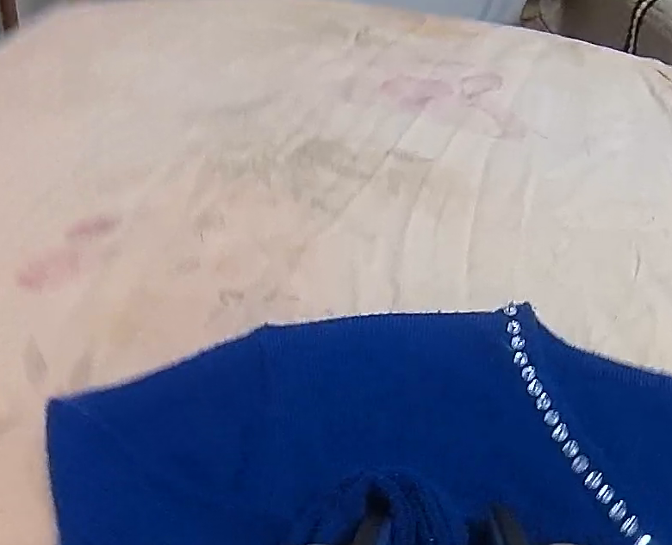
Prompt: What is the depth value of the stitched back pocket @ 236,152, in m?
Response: The camera can't see the stitched back pocket from here.

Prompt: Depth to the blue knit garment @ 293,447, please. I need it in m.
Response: Roughly 0.182 metres.

